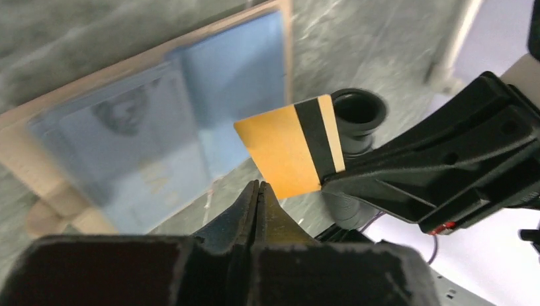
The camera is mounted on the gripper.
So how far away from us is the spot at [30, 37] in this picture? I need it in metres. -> 0.099 m
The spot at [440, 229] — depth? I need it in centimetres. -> 20.6 cm
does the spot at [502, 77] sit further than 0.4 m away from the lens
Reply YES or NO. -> NO
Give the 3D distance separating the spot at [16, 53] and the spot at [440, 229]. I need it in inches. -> 10.0 in
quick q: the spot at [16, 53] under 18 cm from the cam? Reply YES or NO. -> YES
